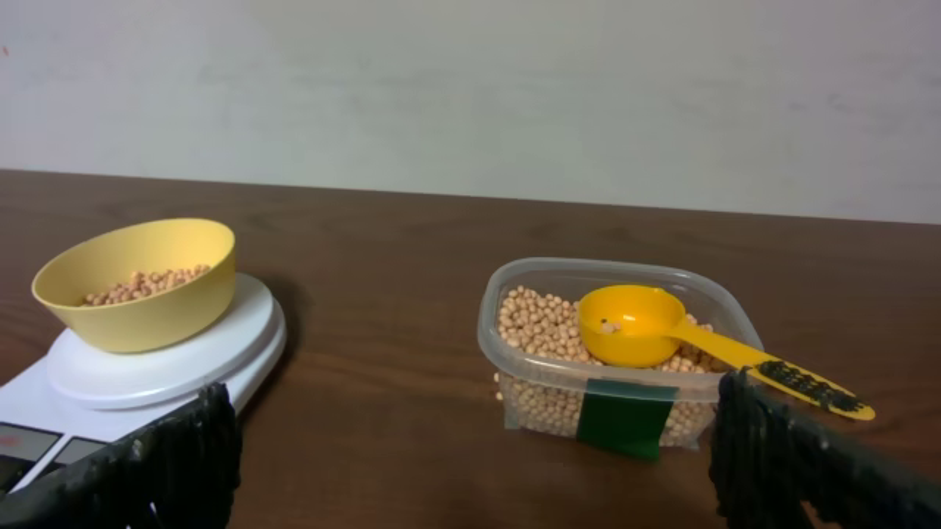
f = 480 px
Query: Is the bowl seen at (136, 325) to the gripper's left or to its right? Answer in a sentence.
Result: The lateral correction needed for the bowl seen at (136, 325) is to the left.
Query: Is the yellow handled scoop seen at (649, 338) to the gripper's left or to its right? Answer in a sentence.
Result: The lateral correction needed for the yellow handled scoop seen at (649, 338) is to the right.
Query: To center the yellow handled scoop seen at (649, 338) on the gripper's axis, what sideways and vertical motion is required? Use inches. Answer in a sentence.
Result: Aligning the claw with the yellow handled scoop seen at (649, 338) in the gripper's own frame takes 4.2in right and 3.4in down.
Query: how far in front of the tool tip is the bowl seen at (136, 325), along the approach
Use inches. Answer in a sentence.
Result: In the pointing direction, the distance still to close between the jaws and the bowl seen at (136, 325) is 6.5in.
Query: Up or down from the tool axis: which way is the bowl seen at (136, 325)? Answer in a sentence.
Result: In the gripper's frame, pointing straight at the bowl seen at (136, 325) requires the gripper to move down.
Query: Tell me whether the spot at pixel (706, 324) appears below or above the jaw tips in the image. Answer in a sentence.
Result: In the image, the spot at pixel (706, 324) is above the jaw tips.
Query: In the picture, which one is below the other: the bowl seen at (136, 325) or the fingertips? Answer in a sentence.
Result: The fingertips appear below the bowl seen at (136, 325) in the picture.
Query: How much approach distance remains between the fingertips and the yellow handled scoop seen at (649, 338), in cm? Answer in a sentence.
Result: Projected onto the approach axis, the distance from the fingertips to the yellow handled scoop seen at (649, 338) comes to 16.6cm.
